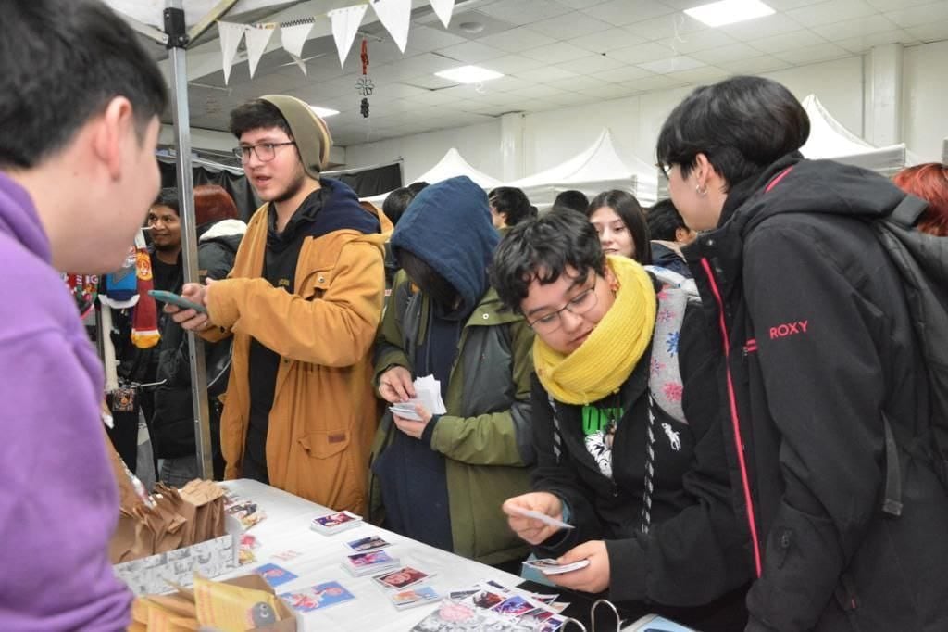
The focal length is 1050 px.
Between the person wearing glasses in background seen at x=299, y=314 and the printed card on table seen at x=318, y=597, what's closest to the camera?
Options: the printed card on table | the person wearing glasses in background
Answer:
the printed card on table
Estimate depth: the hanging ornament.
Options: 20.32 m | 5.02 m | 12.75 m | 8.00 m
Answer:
5.02 m
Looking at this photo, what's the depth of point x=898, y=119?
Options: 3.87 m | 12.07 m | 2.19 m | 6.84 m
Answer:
6.84 m
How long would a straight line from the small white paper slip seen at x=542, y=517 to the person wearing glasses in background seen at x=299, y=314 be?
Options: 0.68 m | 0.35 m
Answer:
0.68 m
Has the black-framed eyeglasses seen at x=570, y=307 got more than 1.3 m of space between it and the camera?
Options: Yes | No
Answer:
Yes
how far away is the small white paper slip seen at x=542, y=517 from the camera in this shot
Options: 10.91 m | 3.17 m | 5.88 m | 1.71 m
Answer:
1.71 m
